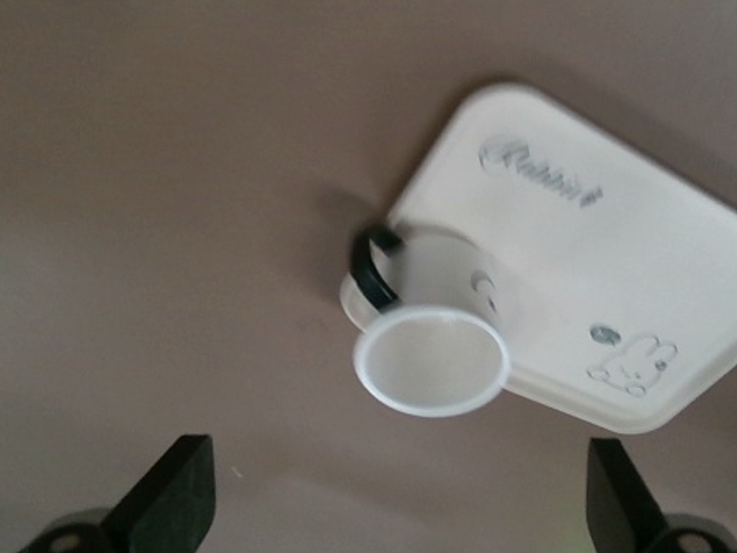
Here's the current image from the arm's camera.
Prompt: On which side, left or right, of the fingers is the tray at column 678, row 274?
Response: right

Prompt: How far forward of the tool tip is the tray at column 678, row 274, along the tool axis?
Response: 30.5 centimeters

